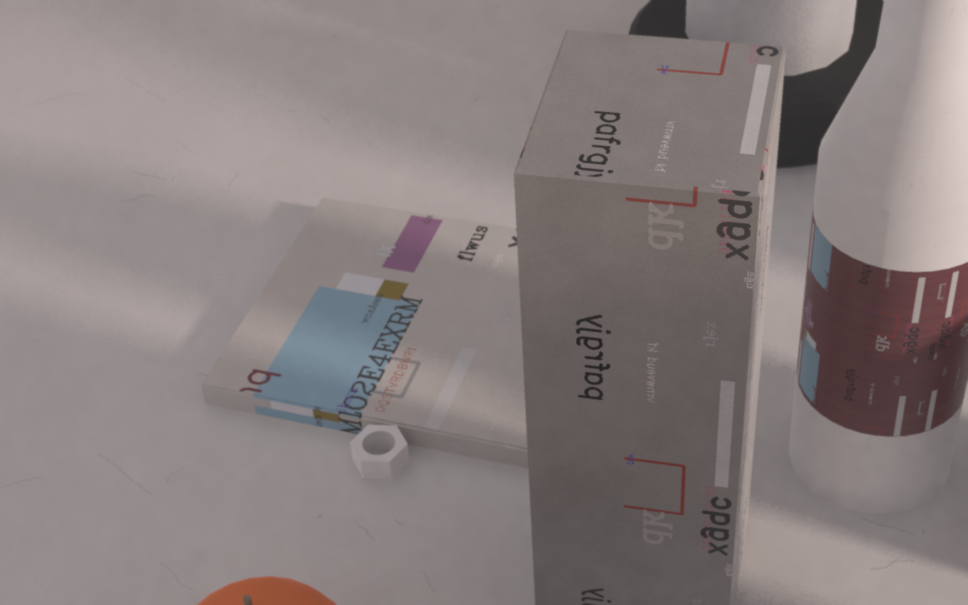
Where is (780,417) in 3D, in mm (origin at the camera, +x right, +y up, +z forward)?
(116, -45, 631)

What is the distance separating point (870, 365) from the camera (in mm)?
546

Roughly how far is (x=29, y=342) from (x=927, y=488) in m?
0.372

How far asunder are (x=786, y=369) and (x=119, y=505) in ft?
0.879

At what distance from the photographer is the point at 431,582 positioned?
1.896ft

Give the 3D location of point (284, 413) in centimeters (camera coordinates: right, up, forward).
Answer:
(-7.9, -4.4, 64.2)

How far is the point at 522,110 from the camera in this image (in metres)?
0.802

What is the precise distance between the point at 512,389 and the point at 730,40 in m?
0.216

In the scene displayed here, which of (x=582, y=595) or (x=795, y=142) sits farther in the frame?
(x=795, y=142)

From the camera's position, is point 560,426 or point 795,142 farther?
point 795,142

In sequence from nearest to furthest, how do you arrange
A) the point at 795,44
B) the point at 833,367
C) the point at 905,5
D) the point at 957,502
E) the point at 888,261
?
the point at 905,5 → the point at 888,261 → the point at 833,367 → the point at 957,502 → the point at 795,44

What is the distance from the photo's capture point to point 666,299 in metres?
0.438

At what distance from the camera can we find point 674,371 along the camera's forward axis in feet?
1.490

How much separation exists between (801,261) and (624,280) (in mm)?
284

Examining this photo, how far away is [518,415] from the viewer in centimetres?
62.5

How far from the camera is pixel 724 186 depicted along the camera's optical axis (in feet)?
1.350

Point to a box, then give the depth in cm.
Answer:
(645, 313), 44.3 cm

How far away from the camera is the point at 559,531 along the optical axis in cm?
51.0
